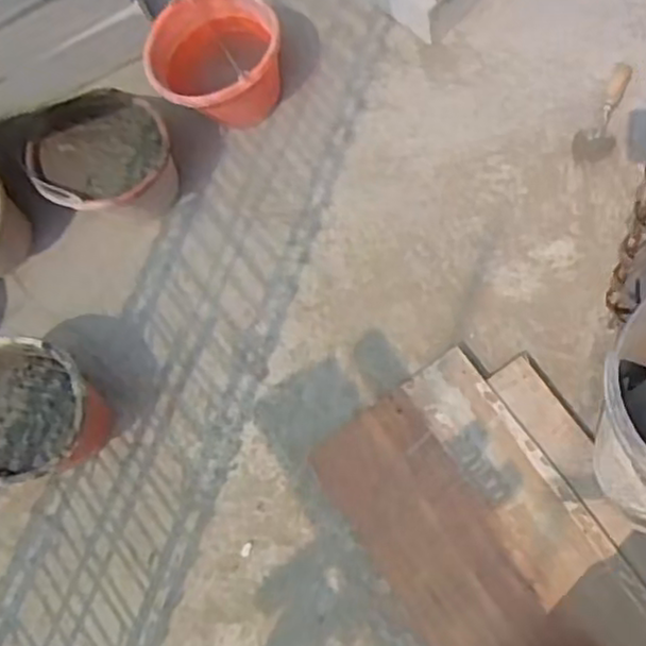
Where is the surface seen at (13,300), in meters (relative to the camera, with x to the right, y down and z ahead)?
(-0.562, -0.036, 1.576)

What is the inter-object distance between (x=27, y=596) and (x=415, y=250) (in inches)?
34.97

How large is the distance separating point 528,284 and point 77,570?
36.13 inches

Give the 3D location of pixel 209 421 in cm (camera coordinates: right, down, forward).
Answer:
(-18.5, 17.9, 137.6)

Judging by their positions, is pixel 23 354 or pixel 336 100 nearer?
pixel 23 354

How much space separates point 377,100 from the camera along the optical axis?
1.501 m

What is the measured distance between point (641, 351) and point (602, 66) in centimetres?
66.9

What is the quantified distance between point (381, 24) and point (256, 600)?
112.3 centimetres

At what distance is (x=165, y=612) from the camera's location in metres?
1.275

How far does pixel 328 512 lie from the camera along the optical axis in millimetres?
1241

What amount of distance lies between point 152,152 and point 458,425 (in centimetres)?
73.7

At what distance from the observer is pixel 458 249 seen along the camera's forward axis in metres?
1.355

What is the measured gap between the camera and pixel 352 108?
151.3 centimetres

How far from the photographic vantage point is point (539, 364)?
4.038 ft

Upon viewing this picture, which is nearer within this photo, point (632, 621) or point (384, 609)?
point (632, 621)

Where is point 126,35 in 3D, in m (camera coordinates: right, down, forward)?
(-0.368, -0.573, 1.653)

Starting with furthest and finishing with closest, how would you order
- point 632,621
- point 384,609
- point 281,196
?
point 281,196 → point 384,609 → point 632,621

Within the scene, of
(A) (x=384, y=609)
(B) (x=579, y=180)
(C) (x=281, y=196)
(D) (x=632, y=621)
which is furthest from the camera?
(C) (x=281, y=196)

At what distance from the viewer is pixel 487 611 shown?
1113mm

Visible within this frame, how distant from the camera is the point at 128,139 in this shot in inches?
57.64

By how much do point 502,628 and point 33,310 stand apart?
107.6 centimetres

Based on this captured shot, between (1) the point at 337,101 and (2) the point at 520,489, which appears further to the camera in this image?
(1) the point at 337,101

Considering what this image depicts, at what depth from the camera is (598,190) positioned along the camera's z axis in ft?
4.239
